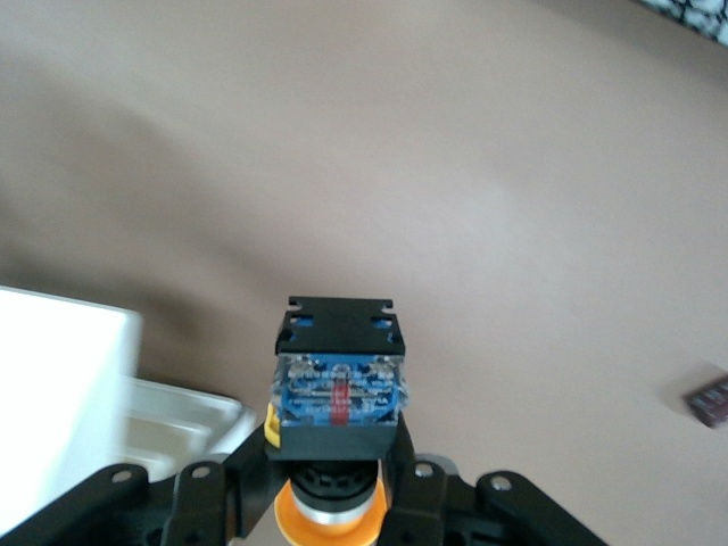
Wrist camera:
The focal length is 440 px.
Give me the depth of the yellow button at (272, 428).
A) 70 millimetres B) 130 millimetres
B) 130 millimetres
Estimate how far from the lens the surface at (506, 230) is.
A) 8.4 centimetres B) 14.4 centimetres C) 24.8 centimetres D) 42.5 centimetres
D) 42.5 centimetres
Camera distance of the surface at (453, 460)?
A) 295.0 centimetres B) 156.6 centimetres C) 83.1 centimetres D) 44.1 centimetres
D) 44.1 centimetres
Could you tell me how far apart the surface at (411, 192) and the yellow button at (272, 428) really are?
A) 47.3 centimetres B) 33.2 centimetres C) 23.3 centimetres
B) 33.2 centimetres
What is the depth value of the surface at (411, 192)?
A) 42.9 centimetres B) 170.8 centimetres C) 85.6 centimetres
A) 42.9 centimetres
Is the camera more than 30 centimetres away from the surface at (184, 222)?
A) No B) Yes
B) Yes
